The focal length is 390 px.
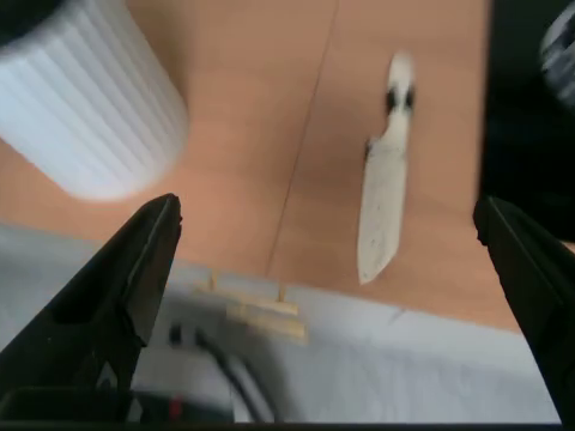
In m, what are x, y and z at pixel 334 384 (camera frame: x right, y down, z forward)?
(0.131, 0.468, 1.080)

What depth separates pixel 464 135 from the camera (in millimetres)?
443

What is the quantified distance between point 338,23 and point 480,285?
1.220 feet

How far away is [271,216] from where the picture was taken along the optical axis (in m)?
0.426

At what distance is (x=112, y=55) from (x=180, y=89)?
0.622 ft

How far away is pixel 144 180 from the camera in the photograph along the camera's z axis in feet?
1.373

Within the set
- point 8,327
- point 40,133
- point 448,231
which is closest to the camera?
point 40,133

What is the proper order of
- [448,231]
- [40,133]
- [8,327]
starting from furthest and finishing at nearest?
[8,327], [448,231], [40,133]

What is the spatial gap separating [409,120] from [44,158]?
36.2cm

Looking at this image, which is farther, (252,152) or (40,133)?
(252,152)

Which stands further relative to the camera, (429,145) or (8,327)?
(8,327)

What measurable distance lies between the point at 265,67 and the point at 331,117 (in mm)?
112

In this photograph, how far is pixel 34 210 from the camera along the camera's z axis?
44.9 cm

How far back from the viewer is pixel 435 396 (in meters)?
1.041

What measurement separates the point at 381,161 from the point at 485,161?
0.119 metres

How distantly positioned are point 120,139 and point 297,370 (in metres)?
0.917

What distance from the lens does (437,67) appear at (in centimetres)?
47.8

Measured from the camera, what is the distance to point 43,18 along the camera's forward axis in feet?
0.891

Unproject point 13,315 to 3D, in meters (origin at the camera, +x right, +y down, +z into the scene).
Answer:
(-0.862, 0.316, 1.265)

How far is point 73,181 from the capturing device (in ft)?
1.252

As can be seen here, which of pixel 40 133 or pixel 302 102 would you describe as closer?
pixel 40 133

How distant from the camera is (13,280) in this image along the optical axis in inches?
49.59

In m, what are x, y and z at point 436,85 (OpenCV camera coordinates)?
(0.181, -0.158, 0.469)
